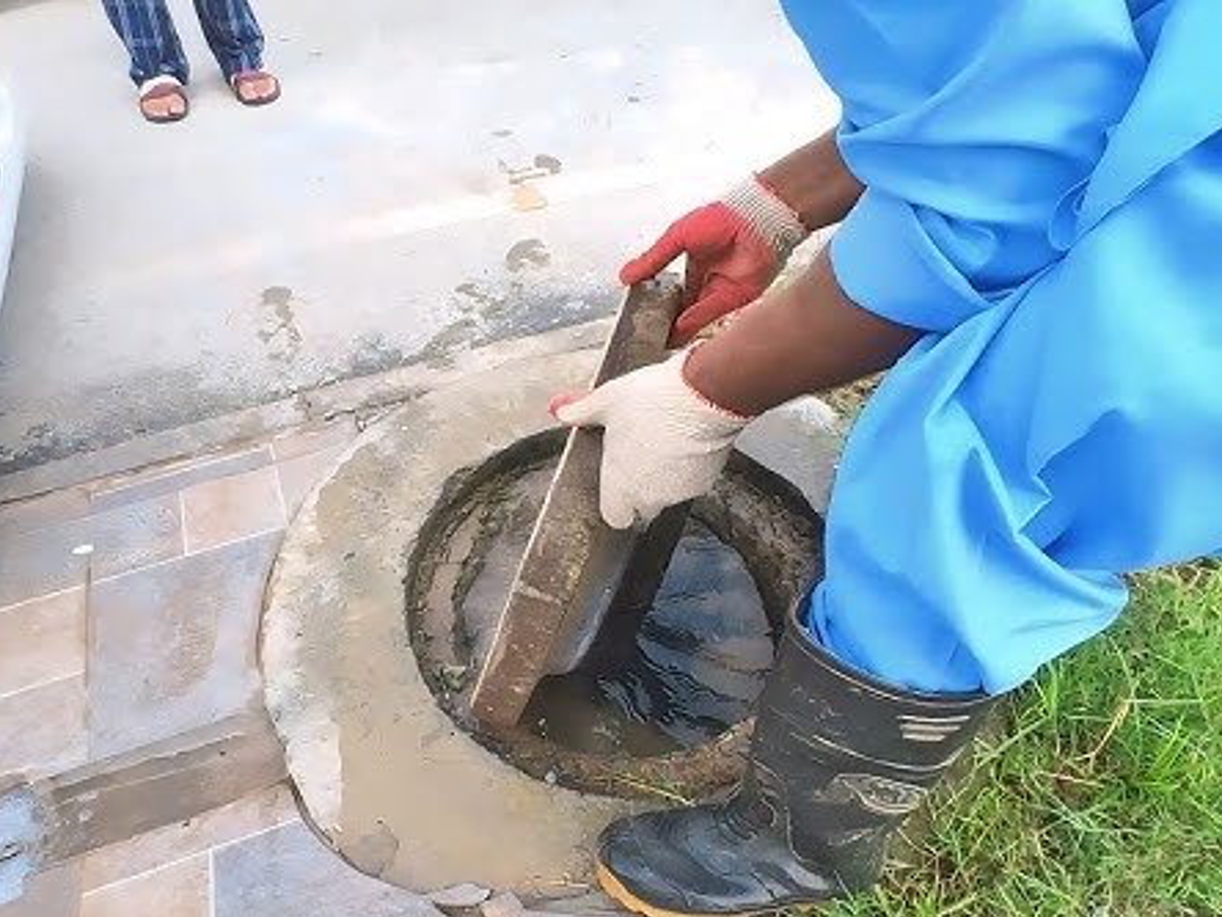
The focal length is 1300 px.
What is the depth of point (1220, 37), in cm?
71.1
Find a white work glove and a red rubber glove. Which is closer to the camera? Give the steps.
White work glove: at (653, 441), depth ≈ 114.1 cm
Red rubber glove: at (722, 254), depth ≈ 127.3 cm
Compare the depths: 114.1 < 127.3
Closer: white work glove
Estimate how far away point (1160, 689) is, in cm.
138.1
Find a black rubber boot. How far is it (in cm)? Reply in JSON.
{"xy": [794, 797], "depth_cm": 112.2}
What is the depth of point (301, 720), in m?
1.266
